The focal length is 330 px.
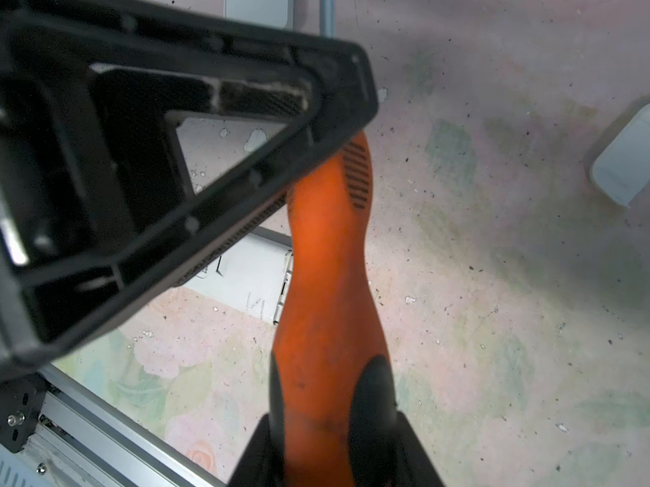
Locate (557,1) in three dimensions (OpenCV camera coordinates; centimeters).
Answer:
(14.8, -14.5, 21.0)

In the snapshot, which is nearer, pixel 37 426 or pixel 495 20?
pixel 495 20

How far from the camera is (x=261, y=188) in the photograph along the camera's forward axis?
0.225 ft

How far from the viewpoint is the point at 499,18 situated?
8.64 inches

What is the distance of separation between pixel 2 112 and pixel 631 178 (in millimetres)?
274

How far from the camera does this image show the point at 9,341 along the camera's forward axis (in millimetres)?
55

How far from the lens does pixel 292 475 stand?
0.231 ft

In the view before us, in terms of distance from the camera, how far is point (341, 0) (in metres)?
0.25

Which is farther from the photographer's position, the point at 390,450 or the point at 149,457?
the point at 149,457

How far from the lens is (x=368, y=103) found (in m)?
0.07

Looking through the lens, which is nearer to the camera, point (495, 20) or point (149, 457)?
point (495, 20)

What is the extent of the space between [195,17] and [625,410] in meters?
0.28

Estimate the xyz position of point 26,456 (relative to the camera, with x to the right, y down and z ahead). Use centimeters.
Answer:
(-29.0, 19.3, 33.3)

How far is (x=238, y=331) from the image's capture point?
0.27 m

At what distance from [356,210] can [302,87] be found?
0.03 metres

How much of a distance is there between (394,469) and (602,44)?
25.7 centimetres

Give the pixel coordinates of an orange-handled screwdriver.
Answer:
(328, 287)

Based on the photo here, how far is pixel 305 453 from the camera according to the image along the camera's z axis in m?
0.07
